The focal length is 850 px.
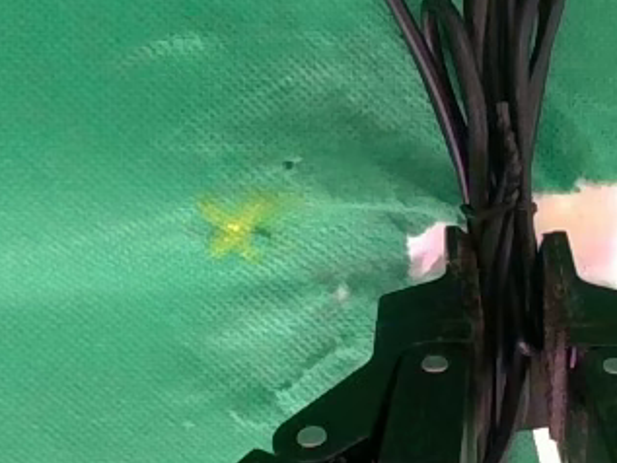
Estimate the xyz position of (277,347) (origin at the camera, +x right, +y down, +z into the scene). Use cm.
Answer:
(-0.6, 2.3, 17.5)

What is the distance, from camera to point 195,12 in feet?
0.544

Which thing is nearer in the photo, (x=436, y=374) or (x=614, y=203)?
(x=436, y=374)

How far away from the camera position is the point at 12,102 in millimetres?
171

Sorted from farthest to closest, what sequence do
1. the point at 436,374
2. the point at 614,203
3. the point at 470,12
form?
1. the point at 614,203
2. the point at 470,12
3. the point at 436,374

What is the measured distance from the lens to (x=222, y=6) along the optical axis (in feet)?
0.542

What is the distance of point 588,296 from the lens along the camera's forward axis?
12.9 centimetres

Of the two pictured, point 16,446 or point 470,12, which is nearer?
point 470,12

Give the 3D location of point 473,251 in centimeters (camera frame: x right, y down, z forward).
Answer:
(2.9, 0.4, 14.4)

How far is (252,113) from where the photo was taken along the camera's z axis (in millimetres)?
168

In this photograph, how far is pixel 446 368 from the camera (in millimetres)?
112

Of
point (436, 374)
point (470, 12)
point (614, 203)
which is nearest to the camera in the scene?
point (436, 374)

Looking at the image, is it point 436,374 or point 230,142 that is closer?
point 436,374

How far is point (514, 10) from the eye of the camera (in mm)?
142

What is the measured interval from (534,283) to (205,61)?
75mm

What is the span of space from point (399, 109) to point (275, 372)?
59 mm

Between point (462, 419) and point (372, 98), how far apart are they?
0.267 ft

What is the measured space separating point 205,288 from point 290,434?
0.075 m

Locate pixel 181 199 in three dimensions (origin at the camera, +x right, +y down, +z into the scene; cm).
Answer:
(-2.4, -0.6, 17.2)

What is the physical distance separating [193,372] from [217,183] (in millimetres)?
39

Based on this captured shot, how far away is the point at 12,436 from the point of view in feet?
0.598

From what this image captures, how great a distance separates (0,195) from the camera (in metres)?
0.174
